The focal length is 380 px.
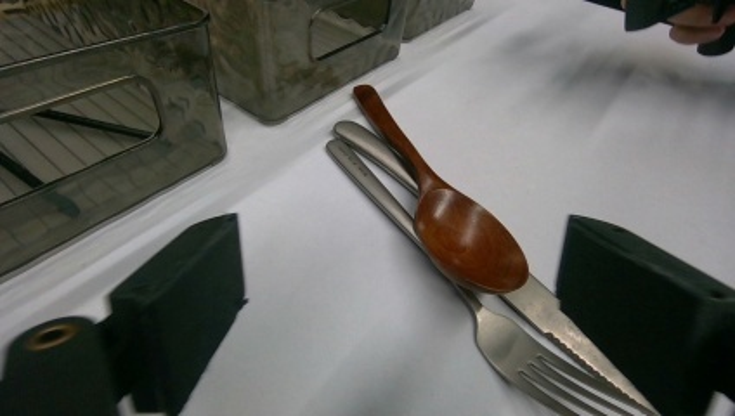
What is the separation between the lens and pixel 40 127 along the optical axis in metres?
0.210

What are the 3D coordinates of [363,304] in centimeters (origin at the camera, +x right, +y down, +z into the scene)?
(-0.2, 4.2, 16.6)

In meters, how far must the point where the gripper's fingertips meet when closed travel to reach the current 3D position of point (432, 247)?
0.057

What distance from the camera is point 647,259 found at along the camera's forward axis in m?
0.070

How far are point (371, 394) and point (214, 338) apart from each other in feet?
0.272

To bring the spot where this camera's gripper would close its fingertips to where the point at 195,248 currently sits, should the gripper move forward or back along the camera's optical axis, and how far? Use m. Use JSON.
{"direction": "back", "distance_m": 0.037}

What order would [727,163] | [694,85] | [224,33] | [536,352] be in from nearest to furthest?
[536,352]
[224,33]
[727,163]
[694,85]

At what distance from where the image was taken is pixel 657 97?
0.333 m

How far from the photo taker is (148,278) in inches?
2.63

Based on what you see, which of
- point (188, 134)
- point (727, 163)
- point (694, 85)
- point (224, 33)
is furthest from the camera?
point (694, 85)

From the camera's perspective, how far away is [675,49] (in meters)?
0.414

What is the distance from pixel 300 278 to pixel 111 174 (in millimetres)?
95

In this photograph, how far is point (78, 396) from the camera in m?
0.048

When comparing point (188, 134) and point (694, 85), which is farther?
point (694, 85)

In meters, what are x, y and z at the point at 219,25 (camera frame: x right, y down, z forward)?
(-0.084, -0.104, 0.212)

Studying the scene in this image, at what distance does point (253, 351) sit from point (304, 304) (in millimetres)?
27

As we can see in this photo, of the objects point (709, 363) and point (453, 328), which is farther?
point (453, 328)

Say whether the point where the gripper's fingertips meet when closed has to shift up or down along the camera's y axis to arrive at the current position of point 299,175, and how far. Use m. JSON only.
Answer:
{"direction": "up", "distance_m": 0.026}

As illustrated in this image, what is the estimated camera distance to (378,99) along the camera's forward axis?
261 mm

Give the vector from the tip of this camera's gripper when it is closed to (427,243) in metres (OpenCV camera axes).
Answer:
(0.017, 0.008, 0.055)

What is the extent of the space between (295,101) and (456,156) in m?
0.110

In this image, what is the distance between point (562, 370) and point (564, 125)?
195 millimetres

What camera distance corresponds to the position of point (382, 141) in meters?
0.236

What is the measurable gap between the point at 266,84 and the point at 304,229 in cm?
9.2

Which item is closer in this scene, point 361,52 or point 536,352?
point 536,352

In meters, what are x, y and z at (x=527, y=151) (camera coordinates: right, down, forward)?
(0.109, -0.038, 0.256)

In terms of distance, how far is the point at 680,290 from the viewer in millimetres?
62
